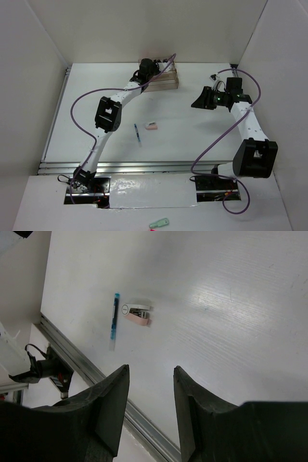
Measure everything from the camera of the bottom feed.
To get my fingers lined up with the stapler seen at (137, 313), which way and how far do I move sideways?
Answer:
Approximately 39 mm to the left.
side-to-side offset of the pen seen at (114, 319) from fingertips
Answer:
102 mm to the left to line up with the pen seen at (114, 319).
